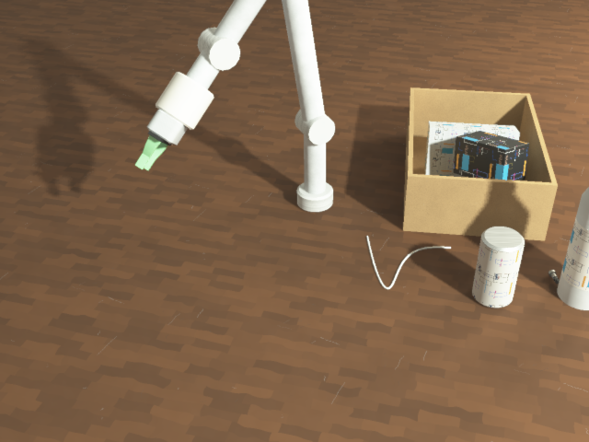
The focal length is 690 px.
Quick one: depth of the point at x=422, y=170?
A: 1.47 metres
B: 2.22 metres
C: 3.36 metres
A
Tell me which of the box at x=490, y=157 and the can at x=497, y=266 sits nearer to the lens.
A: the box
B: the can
B
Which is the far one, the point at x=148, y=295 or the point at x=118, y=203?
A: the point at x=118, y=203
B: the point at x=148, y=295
A
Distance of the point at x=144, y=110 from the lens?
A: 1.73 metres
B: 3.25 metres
A
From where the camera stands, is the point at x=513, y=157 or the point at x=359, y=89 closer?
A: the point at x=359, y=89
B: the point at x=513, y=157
B
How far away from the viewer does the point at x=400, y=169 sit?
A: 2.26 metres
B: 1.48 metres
B
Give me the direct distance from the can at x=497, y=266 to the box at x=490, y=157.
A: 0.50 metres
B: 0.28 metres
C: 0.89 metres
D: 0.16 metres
B
